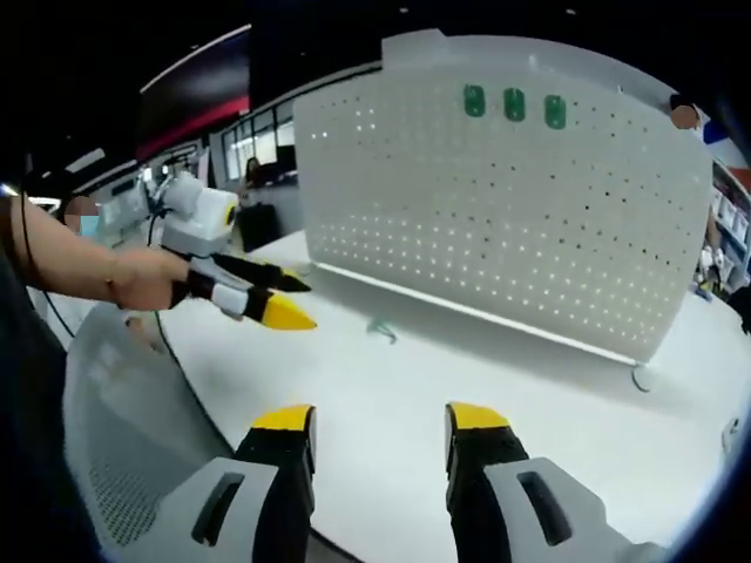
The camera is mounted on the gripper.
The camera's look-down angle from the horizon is 30°.
